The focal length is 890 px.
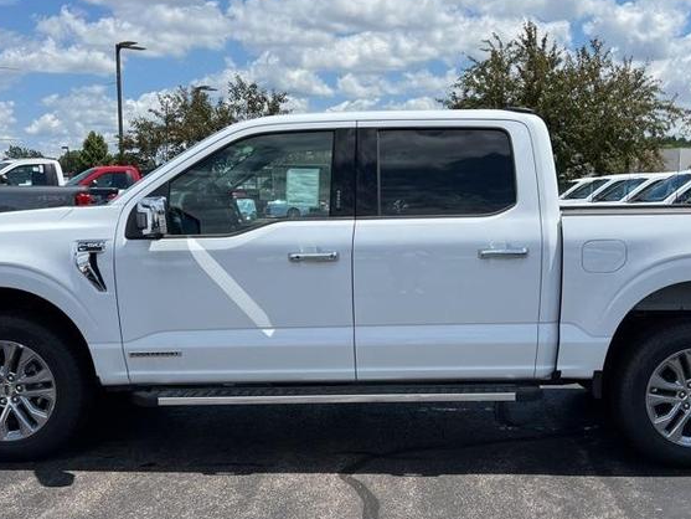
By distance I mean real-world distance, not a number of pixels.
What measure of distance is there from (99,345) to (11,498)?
92 centimetres

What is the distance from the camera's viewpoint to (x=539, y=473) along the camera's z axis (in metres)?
5.00

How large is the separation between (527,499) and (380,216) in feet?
5.67

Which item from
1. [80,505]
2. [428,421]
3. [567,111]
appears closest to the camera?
[80,505]

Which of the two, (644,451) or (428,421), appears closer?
(644,451)

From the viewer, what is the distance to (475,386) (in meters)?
4.98

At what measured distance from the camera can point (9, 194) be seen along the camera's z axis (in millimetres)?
10940

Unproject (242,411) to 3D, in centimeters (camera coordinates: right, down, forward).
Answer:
(-74, 110, 644)

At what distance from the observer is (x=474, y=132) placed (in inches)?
201

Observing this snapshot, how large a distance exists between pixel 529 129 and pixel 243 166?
165cm

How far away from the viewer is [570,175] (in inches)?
1207

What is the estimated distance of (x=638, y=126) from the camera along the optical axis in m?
30.2

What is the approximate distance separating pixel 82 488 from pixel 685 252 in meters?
3.55

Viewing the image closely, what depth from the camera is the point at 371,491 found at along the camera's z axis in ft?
15.6

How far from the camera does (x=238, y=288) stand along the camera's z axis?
4.96 metres

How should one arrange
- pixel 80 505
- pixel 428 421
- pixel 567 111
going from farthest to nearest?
pixel 567 111, pixel 428 421, pixel 80 505

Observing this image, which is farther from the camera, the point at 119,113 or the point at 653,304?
the point at 119,113

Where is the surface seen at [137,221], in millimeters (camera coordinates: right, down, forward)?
(-1137, -205, 4976)

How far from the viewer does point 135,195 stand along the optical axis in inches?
200

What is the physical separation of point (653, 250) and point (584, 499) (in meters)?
1.40

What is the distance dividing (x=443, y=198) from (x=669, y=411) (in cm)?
177

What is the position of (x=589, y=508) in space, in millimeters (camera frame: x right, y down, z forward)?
(1256, 1278, 4464)

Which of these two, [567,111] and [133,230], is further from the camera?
[567,111]
